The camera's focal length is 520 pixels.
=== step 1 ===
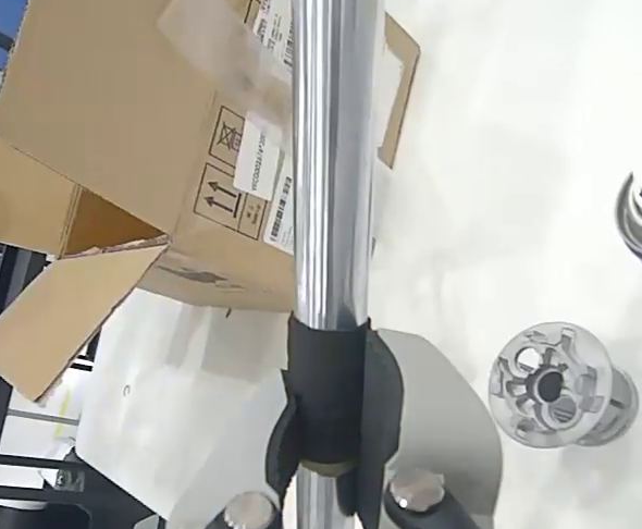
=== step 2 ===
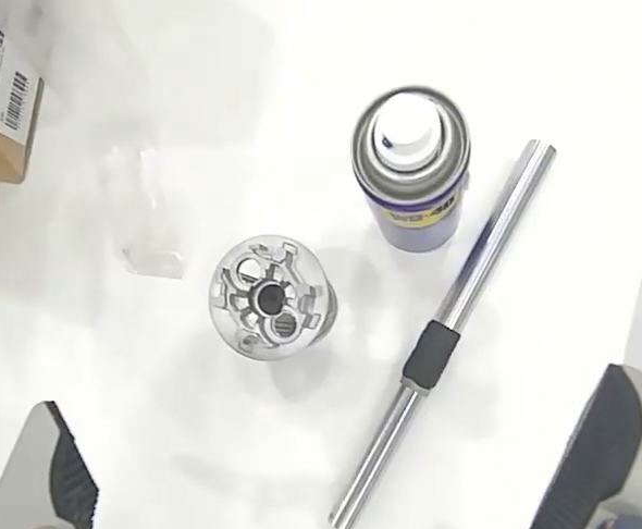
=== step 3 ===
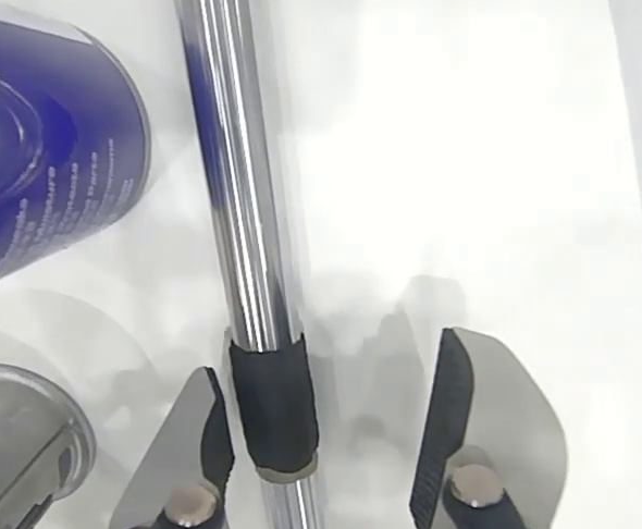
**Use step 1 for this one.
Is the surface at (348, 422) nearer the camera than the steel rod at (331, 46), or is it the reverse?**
Looks like the steel rod at (331, 46).

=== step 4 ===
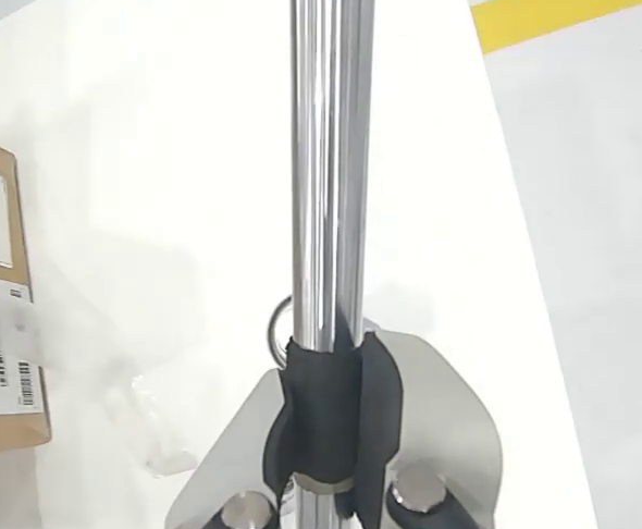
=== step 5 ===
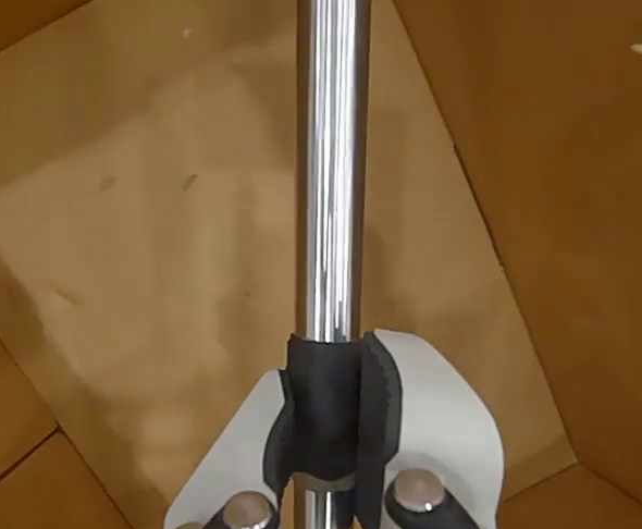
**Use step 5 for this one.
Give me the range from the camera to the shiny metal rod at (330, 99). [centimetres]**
Approximately 11.0 centimeters.

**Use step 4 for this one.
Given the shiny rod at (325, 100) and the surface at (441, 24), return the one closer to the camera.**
The shiny rod at (325, 100) is closer to the camera.

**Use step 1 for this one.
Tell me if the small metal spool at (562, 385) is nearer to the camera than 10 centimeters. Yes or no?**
No

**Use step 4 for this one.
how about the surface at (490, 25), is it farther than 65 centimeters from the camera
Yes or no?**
Yes

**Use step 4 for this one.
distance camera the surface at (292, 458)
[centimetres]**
I'd estimate 11.3 centimeters.

